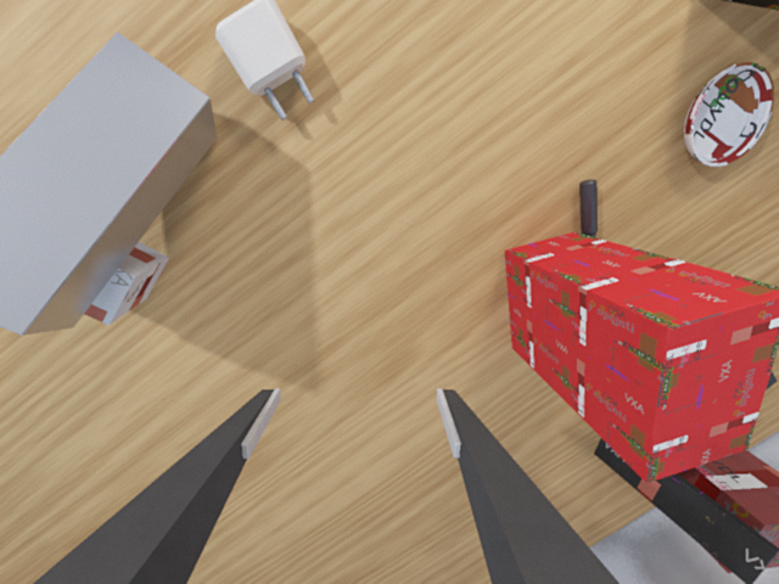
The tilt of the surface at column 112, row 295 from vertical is 90 deg.
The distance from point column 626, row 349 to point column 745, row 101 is 248 millimetres.
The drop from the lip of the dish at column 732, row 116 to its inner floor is 11 millimetres.
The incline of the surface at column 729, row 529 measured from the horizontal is 77 deg.
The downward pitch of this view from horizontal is 67 deg.
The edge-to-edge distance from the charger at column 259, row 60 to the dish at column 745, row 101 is 266 millimetres.
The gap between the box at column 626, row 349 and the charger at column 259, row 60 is 172 millimetres.
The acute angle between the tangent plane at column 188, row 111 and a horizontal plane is 26 deg.
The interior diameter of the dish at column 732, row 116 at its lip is 64 millimetres.
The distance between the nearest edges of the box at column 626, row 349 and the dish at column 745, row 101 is 97 millimetres.
